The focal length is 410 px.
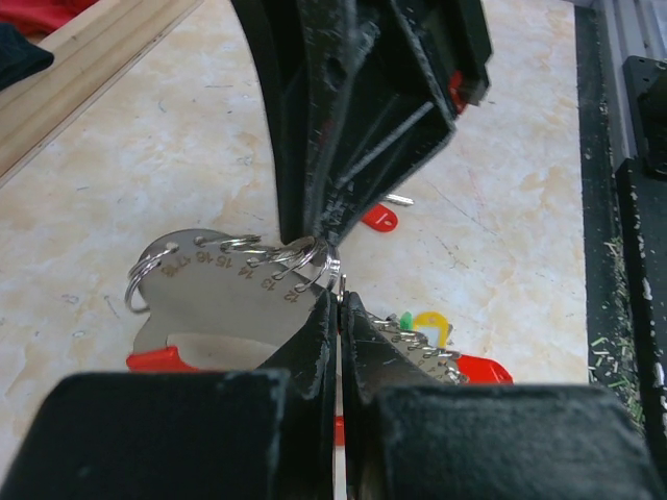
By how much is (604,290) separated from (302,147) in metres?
0.269

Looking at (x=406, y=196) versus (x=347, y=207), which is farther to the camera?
(x=406, y=196)

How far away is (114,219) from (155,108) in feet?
0.397

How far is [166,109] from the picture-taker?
34.7 centimetres

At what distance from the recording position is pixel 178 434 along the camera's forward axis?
0.031 m

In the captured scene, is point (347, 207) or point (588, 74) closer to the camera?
point (347, 207)

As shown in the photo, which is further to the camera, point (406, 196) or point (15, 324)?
point (406, 196)

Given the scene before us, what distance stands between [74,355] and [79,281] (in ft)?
0.159

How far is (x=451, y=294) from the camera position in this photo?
26.8cm

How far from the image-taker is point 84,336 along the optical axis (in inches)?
9.03

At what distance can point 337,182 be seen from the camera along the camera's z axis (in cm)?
14.7

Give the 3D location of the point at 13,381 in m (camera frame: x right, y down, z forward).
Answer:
(-0.172, 0.069, 0.212)

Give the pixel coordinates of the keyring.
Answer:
(297,253)

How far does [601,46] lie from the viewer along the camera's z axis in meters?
0.498

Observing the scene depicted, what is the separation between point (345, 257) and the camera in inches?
10.90

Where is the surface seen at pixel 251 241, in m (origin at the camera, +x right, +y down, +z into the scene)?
(-0.032, -0.004, 0.150)

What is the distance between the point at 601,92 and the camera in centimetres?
44.8
